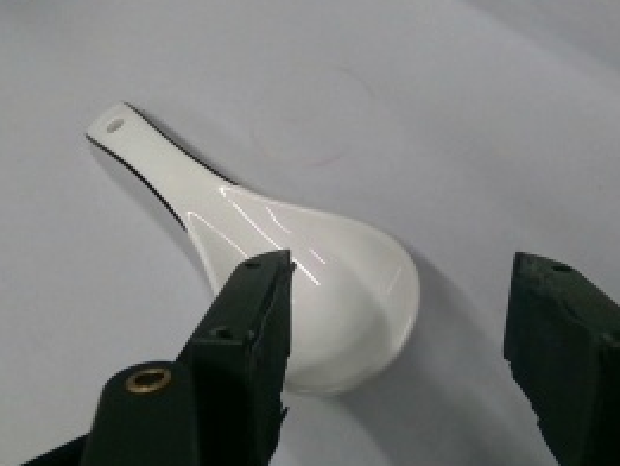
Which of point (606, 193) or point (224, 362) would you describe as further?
point (606, 193)

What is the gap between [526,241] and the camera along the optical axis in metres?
0.125

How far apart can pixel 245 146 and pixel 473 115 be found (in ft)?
0.226

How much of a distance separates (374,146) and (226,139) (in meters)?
0.048

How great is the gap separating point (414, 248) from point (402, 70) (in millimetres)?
62

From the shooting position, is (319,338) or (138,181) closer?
(319,338)

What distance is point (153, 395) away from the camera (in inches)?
2.46

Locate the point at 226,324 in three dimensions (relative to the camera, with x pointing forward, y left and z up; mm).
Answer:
(73, 11, -13)

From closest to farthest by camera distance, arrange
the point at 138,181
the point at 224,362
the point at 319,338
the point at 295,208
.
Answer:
the point at 224,362
the point at 319,338
the point at 295,208
the point at 138,181

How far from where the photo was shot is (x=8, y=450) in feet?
0.446

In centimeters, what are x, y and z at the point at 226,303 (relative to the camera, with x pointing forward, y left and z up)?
(8.0, 1.3, -1.1)

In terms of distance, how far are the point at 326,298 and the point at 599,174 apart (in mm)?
78

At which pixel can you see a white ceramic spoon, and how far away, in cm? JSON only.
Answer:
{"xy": [236, 222], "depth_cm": 13.5}

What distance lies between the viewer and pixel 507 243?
0.414 ft

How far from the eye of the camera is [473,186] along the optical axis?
5.35 inches

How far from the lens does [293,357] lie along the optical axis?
4.25 inches

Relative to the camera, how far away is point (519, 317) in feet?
0.288

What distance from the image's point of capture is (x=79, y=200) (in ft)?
0.559
